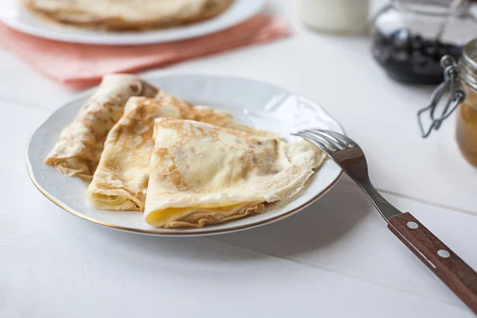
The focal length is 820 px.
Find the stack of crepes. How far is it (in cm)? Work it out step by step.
Pixel: (176, 157)
Edges: (61, 136), (304, 181)
Size in pixels = √((304 - 61)² + (181 - 136)²) = 247 px
Real size ≈ 15.1 cm
Distance = focal length · real size / size in pixels = 820 · 15.1 / 247 = 50.1 cm
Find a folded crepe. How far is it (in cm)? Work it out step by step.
Pixel: (138, 149)
Edges: (89, 199), (191, 103)
Size in pixels = √((191 - 89)² + (199 - 103)²) = 140 px
Real size ≈ 8.7 cm
Distance = focal length · real size / size in pixels = 820 · 8.7 / 140 = 51.0 cm
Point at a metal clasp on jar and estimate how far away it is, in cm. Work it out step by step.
Pixel: (438, 95)
Edges: (424, 137), (456, 63)
Size in pixels = √((456 - 424)² + (137 - 63)²) = 81 px
Real size ≈ 5.4 cm
Distance = focal length · real size / size in pixels = 820 · 5.4 / 81 = 54.7 cm
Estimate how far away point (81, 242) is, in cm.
47.5
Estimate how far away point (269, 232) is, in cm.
48.1
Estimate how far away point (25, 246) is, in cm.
47.3
